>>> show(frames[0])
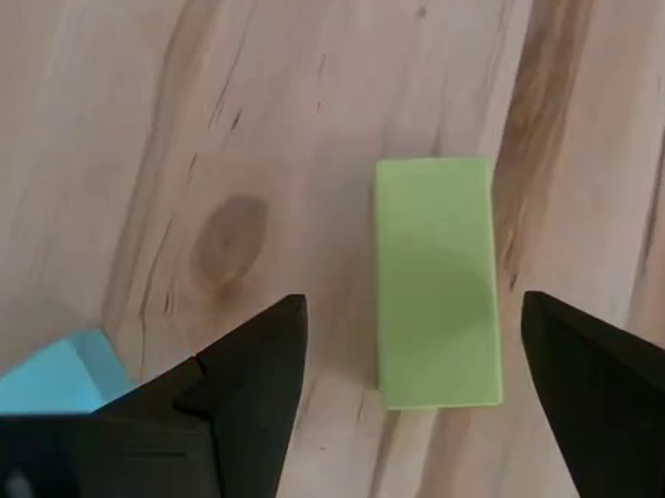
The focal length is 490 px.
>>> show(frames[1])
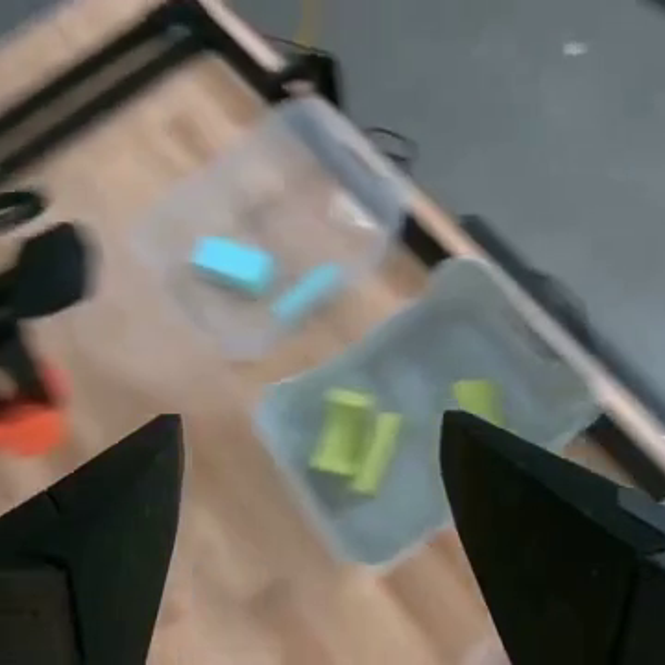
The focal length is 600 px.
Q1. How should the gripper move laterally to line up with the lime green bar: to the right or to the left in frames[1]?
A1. Right.

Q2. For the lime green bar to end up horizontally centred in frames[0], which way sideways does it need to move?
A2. Left.

